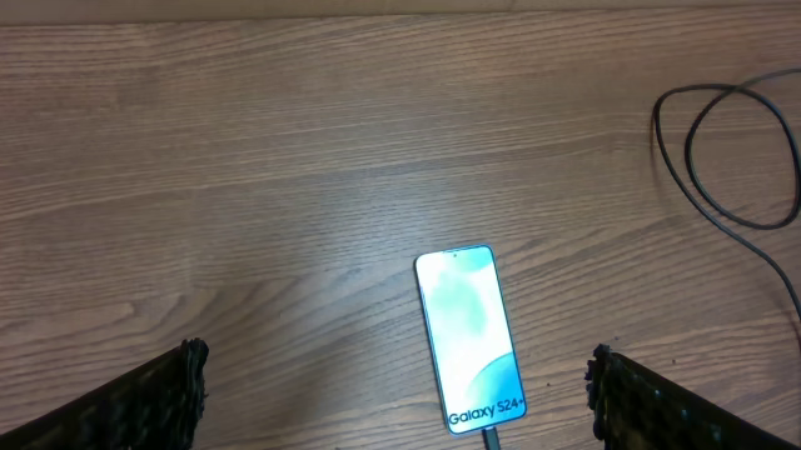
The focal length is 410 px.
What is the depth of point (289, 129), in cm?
37.8
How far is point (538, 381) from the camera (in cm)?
37.6
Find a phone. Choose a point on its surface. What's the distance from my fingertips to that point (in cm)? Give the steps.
Where the fingertips would meet: at (397, 369), depth ≈ 9.5 cm
Phone: at (482, 394), depth ≈ 35.5 cm
Forward = object depth - fingertip depth = 35.5 - 9.5 = 26.0 cm
Right of the fingertips ≈ 7.2 cm
Down from the fingertips ≈ 11.4 cm
Straight-line distance = sqrt(forward^2 + right^2 + down^2) = sqrt(26.0^2 + 7.2^2 + 11.4^2) = 29.3 cm
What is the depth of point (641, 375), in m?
0.081
